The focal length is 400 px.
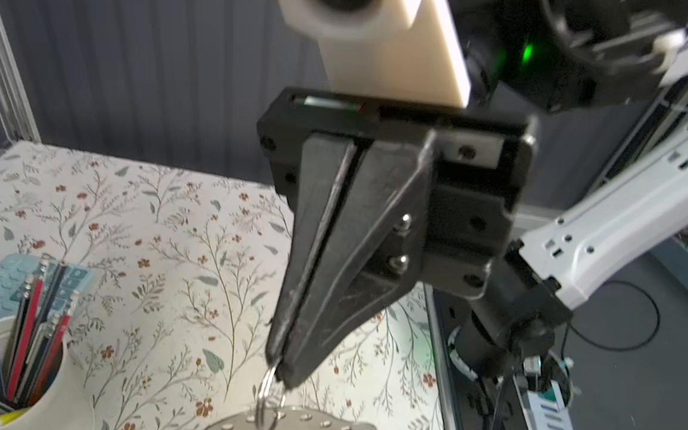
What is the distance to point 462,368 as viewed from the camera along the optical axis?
0.49 metres

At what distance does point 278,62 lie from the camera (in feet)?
2.00

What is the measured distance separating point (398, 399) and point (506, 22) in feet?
1.18

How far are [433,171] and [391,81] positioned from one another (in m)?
0.04

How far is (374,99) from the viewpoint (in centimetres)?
16.6

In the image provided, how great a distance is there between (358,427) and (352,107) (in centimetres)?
34.3

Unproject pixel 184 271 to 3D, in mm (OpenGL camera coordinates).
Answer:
(-216, -71, -505)

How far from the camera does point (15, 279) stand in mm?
411

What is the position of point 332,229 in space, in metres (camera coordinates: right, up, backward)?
(-0.005, -0.005, -0.138)

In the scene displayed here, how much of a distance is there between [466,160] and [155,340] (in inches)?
15.89

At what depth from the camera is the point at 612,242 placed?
0.40m

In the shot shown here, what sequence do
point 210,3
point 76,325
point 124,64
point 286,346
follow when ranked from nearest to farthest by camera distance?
point 286,346 → point 76,325 → point 210,3 → point 124,64

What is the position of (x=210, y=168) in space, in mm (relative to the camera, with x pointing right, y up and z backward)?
(-253, 82, -722)

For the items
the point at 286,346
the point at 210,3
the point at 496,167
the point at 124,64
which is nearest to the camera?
the point at 286,346

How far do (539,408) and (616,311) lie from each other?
0.22m

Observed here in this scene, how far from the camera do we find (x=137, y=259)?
49.9 centimetres

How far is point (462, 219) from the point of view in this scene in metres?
0.17

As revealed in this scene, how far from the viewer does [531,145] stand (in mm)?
146

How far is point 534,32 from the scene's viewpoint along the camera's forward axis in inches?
8.76

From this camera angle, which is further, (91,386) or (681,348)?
(681,348)

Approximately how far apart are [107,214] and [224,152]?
23.3 cm

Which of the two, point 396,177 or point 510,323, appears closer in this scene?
point 396,177

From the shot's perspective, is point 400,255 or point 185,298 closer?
point 400,255
